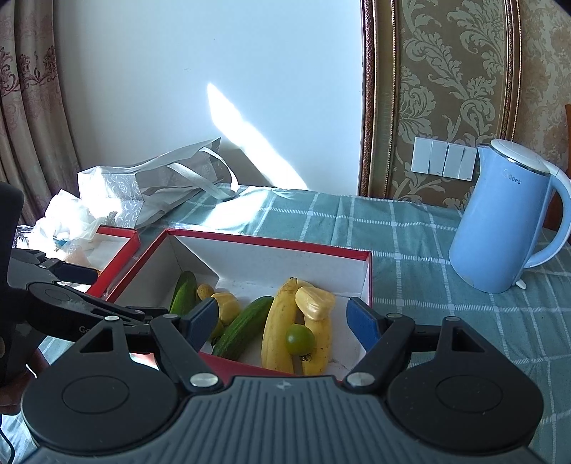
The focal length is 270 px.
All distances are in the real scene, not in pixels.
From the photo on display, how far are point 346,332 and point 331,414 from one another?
0.309 metres

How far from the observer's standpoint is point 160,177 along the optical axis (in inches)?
23.41

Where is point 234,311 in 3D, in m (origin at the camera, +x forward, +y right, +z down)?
(0.354, -0.067, 0.102)

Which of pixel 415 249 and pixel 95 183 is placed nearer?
pixel 415 249

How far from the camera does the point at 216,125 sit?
2.492ft

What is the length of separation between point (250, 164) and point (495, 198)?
68.4 centimetres

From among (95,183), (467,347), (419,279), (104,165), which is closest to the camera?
(467,347)

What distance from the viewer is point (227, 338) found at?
0.979 feet

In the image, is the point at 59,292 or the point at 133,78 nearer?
the point at 59,292

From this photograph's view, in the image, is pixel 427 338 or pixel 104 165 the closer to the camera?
pixel 427 338

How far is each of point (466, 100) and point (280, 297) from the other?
0.598 meters

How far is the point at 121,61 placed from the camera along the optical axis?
2.194 ft

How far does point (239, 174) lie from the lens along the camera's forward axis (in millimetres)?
846

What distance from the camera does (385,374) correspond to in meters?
0.058

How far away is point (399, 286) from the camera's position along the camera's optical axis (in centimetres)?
38.8

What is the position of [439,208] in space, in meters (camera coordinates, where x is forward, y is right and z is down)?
(0.548, 0.368, -0.067)

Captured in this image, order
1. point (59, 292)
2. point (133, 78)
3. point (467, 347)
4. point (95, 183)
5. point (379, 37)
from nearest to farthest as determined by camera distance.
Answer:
point (467, 347) → point (59, 292) → point (379, 37) → point (95, 183) → point (133, 78)

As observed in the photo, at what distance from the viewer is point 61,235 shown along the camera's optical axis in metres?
0.418

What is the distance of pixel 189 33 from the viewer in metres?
0.587

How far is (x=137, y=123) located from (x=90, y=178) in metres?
0.383

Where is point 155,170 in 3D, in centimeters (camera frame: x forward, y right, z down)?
(55.2, -29.4, -15.4)

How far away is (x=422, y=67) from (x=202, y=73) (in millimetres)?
603

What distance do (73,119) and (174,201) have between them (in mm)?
870
